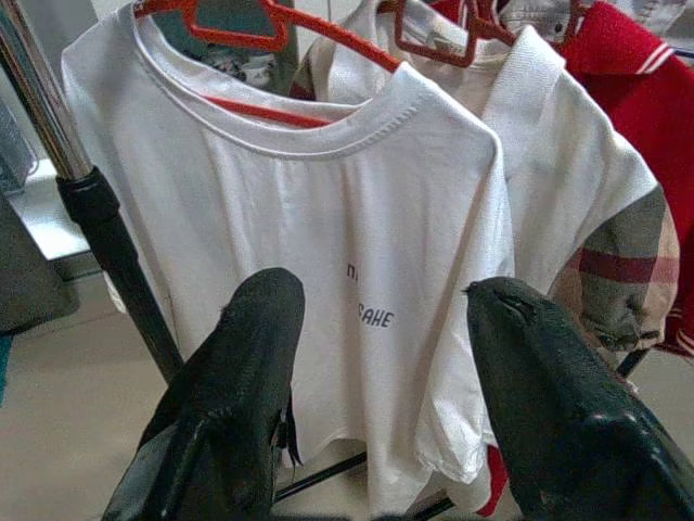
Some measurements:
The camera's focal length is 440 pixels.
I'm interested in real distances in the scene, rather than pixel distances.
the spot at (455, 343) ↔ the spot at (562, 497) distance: 10.7 inches
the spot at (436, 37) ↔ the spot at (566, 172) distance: 5.5 inches
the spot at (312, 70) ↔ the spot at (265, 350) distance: 11.1 inches
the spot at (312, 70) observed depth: 12.3 inches
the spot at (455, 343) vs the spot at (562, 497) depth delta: 10.4 inches
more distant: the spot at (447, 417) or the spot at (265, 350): The spot at (447, 417)
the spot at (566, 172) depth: 11.7 inches
